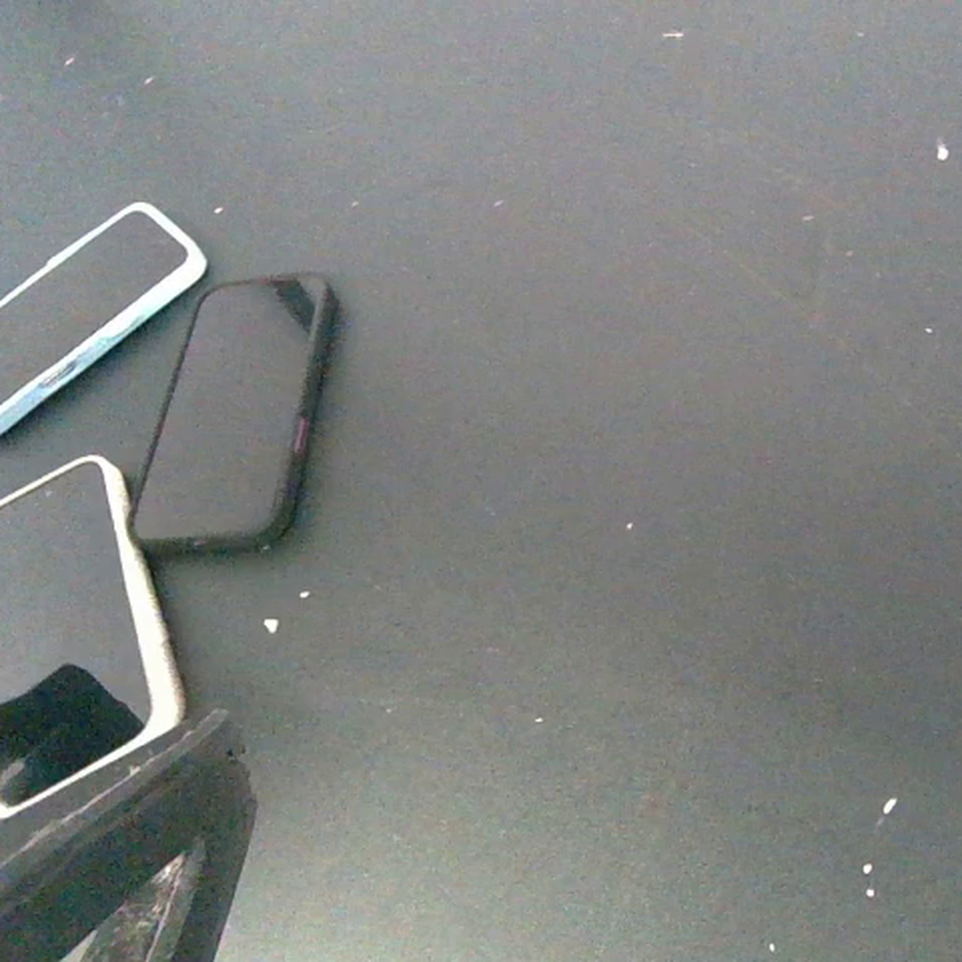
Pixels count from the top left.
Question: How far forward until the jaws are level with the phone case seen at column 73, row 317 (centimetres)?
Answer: The phone case seen at column 73, row 317: 33.8cm.

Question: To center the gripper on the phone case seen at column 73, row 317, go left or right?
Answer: Left, judging by the image.

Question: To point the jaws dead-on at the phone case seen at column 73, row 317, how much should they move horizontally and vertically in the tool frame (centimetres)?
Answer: Move the gripper 29.0cm to the left and 3.0cm down.

